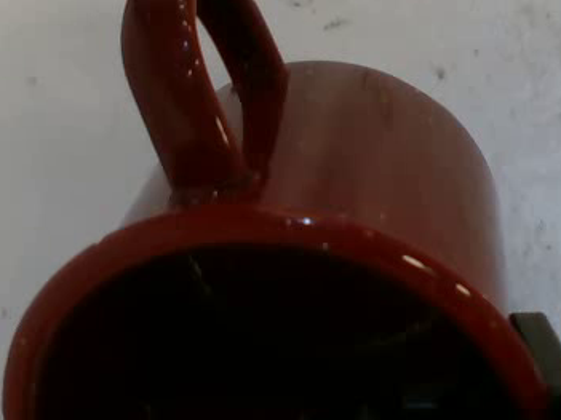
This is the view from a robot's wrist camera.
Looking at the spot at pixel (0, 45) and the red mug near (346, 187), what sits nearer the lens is the red mug near (346, 187).
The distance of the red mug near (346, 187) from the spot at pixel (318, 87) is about 4.7 cm.
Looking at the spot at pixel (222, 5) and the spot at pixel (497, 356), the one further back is the spot at pixel (222, 5).
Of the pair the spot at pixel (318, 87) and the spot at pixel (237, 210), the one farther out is the spot at pixel (318, 87).
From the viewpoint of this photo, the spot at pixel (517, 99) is 27.6 cm away.
